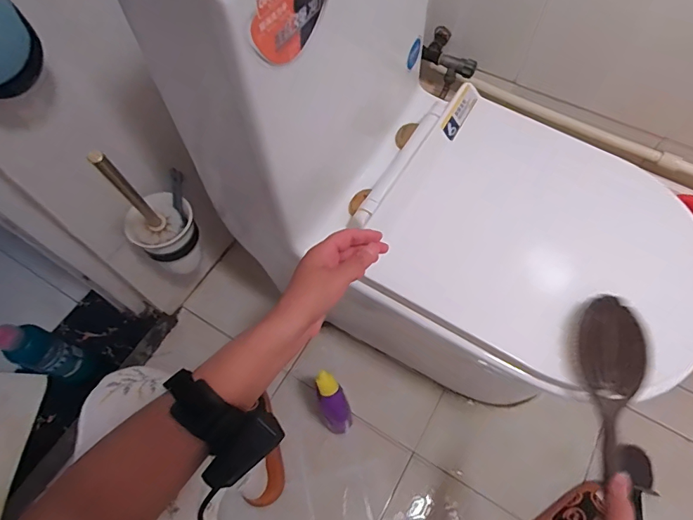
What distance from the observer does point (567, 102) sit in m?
0.871

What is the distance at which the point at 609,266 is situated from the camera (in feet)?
1.932

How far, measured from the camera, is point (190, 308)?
3.121 ft

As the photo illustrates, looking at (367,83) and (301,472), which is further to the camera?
(301,472)

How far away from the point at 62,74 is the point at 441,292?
1.757ft

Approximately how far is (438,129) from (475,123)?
0.233 ft

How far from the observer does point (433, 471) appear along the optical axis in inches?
32.83

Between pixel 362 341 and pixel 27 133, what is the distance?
2.174 ft

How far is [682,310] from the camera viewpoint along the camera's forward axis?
0.539 m

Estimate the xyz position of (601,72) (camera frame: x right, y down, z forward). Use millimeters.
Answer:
(469, -345, 803)

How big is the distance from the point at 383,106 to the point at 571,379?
1.475 ft

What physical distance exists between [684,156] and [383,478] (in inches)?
32.75

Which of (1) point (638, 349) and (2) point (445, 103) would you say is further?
(2) point (445, 103)

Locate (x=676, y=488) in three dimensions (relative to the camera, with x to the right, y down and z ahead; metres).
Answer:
(0.595, 0.411, 0.787)

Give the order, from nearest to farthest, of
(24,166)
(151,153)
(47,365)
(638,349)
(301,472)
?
(638,349), (24,166), (151,153), (47,365), (301,472)

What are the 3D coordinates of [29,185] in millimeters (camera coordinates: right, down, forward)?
(-433, -102, 595)

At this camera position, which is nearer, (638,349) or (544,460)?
(638,349)

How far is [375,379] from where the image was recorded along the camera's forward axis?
892 mm

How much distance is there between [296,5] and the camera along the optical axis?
35.4cm

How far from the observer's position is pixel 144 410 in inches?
14.60

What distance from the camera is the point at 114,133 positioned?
0.603m

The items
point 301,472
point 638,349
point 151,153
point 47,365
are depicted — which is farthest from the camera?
point 301,472

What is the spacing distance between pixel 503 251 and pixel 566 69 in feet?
1.488
